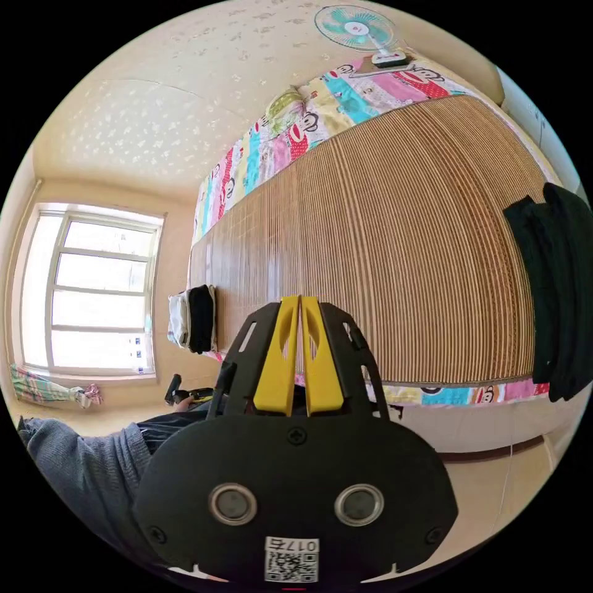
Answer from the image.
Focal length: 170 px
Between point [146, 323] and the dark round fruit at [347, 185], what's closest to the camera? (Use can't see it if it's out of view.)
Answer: can't see it
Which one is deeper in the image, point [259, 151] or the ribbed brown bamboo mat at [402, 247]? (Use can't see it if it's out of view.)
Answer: Point [259, 151].
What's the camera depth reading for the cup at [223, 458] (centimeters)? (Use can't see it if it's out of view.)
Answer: can't see it
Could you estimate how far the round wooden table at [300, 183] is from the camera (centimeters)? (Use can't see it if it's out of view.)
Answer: can't see it
